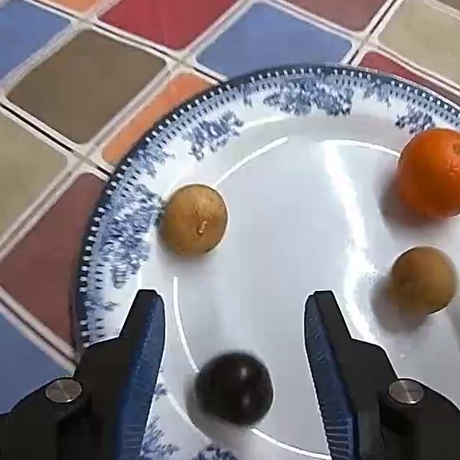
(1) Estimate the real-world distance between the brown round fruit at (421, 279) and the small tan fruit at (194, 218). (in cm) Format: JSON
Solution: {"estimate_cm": 9.0}
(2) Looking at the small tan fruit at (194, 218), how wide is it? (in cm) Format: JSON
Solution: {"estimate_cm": 2.6}
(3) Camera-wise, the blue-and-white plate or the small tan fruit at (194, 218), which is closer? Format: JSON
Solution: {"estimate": "small tan fruit"}
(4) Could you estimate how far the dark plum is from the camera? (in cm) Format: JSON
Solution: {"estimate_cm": 14.7}
